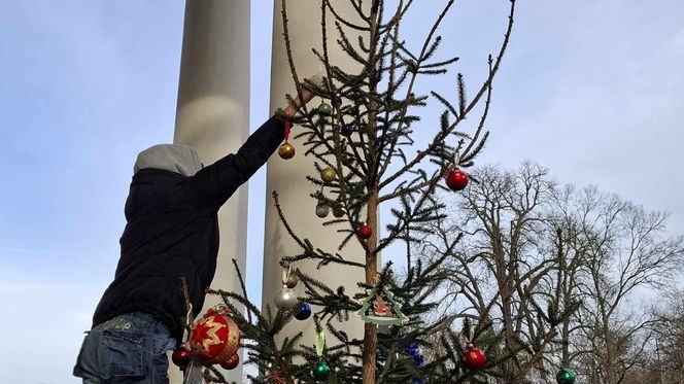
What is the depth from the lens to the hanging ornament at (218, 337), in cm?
253.3
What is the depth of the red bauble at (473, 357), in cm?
252.0
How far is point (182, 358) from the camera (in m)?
2.656
